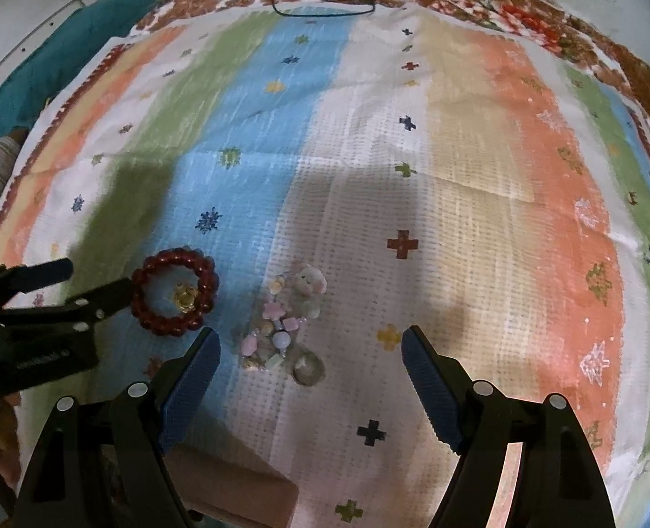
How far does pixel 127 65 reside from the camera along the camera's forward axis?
350 mm

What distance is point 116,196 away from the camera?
21.8cm

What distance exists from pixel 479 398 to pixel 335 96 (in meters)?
0.26

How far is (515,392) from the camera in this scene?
0.14 m

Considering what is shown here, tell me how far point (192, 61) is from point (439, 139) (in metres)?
0.36

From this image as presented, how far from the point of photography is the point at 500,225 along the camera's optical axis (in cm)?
17.8

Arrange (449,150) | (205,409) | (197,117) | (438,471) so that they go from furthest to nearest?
(197,117) → (449,150) → (205,409) → (438,471)

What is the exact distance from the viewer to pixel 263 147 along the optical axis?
0.22m

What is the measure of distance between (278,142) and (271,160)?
0.02 m

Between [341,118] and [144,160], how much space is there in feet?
0.65

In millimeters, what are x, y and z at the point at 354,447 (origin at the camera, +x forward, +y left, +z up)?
(136, -18, -104)

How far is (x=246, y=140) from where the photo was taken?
223 millimetres

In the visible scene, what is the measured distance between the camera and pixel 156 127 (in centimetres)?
25.2

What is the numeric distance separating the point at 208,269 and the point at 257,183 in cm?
7.5

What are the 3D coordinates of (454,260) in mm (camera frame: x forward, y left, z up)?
(172, -84, 2)

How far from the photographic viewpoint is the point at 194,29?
1.184 feet

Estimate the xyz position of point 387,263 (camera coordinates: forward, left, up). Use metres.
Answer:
(0.174, -0.039, 0.001)

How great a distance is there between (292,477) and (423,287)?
0.461ft

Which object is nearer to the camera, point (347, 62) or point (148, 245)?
point (148, 245)

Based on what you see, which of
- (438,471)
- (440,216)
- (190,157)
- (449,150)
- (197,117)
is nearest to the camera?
(438,471)

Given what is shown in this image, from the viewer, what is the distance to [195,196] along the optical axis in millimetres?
210

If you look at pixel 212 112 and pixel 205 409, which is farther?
pixel 212 112

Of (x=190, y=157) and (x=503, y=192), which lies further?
(x=190, y=157)
